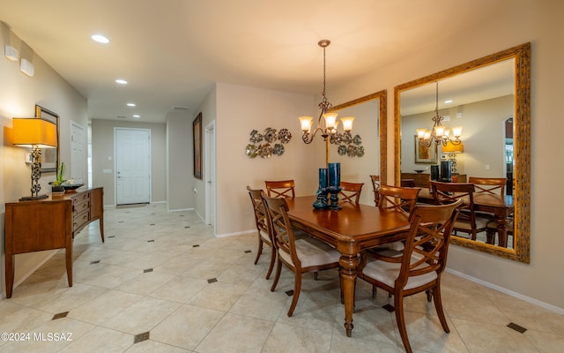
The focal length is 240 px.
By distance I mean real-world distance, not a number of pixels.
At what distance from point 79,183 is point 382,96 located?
14.7ft

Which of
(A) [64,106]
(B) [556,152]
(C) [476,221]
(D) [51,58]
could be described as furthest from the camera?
(A) [64,106]

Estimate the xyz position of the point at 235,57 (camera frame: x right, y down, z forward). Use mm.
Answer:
(-590, -1512, 3119)

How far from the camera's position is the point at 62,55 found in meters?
3.03

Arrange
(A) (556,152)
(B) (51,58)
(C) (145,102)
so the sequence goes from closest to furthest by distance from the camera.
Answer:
(A) (556,152) → (B) (51,58) → (C) (145,102)

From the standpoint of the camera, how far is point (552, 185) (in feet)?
6.68

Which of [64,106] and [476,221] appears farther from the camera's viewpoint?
[64,106]

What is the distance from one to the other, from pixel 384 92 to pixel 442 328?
9.20ft

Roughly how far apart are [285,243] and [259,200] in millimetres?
703

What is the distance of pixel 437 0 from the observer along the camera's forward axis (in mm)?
2064

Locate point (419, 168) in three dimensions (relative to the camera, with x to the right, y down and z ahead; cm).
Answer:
(178, -10, 316)

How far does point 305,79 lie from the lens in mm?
3949

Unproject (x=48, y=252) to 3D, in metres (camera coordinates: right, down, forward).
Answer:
(-3.12, 1.02, 3.28)

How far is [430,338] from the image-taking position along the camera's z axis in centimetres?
170

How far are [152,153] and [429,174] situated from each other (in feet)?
24.7

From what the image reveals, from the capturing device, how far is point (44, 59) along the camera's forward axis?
3.16 meters

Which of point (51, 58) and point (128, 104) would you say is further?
point (128, 104)

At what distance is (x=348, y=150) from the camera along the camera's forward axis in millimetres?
4098

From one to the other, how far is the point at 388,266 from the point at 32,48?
14.5ft

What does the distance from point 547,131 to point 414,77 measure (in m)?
1.42

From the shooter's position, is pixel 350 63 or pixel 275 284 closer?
pixel 275 284

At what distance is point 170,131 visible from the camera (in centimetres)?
645

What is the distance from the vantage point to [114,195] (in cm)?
722
